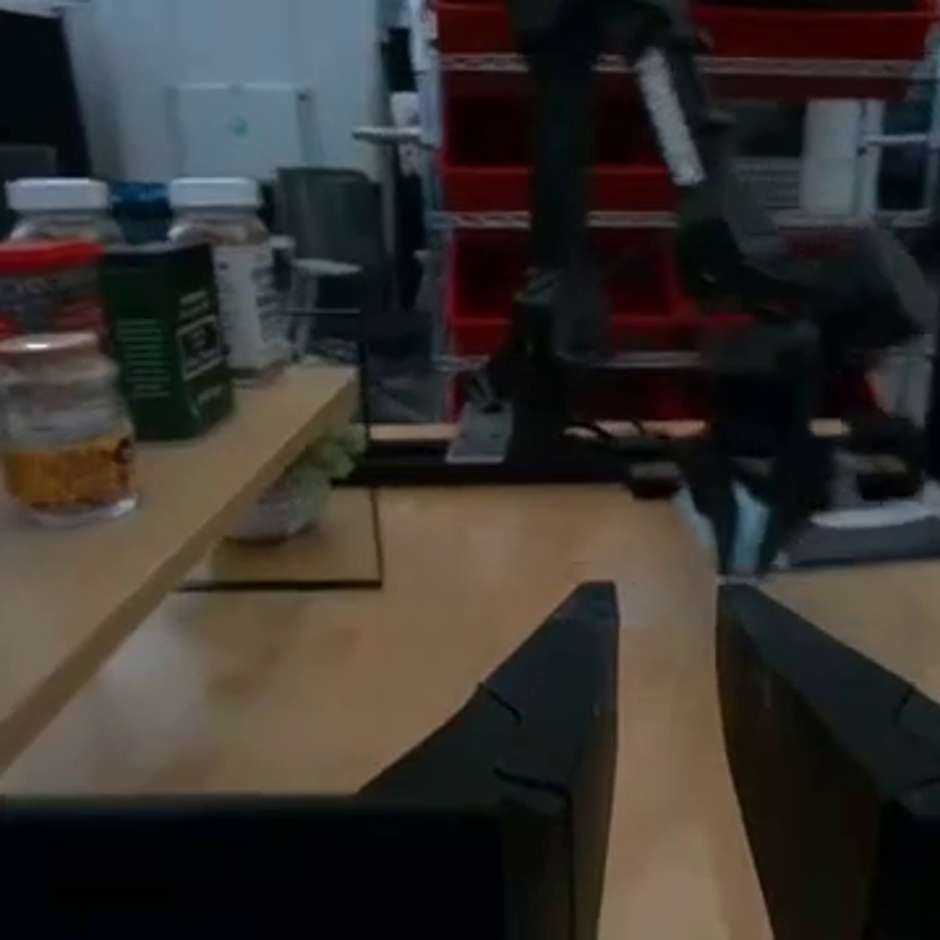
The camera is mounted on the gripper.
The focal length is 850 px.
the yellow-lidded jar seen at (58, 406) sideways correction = Left: 0.185 m.
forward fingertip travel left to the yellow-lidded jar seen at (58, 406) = 0.166 m.
